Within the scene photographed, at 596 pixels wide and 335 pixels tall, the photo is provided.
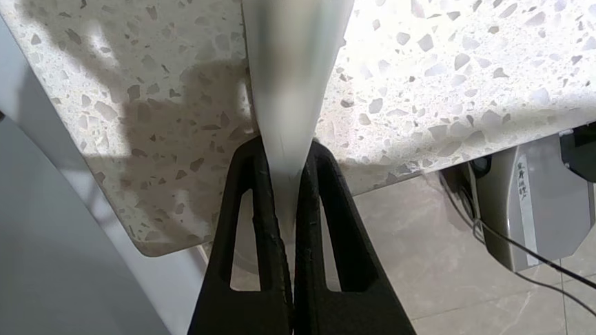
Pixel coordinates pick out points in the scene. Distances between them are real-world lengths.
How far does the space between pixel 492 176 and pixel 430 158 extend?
0.81 meters

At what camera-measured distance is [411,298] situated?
125.1cm

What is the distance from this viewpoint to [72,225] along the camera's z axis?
824 millimetres

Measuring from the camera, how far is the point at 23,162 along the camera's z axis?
0.76 m

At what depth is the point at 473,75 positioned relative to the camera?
0.12 meters

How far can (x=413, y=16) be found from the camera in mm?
114

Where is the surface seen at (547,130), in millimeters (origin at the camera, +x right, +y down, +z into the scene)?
(67, -10, 131)

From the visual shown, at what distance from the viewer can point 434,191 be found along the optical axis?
3.749 feet

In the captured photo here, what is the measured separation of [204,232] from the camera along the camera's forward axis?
0.14 metres

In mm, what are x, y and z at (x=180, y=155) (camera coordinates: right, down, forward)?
(-34, -3, 125)

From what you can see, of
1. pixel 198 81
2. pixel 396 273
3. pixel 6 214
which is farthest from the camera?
pixel 396 273

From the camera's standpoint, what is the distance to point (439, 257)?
47.86 inches

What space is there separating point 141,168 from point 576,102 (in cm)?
12.0

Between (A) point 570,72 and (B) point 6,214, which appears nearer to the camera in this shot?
(A) point 570,72

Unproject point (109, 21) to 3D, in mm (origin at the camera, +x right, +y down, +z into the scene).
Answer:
(-47, -37, 108)

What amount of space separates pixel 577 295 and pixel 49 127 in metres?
1.42

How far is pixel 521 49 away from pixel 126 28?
0.327 ft

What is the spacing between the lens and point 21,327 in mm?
922

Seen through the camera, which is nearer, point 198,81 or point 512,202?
point 198,81

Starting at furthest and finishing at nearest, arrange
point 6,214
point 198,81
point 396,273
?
point 396,273
point 6,214
point 198,81

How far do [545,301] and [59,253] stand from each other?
1.26 metres

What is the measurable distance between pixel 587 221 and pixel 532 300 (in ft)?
1.62
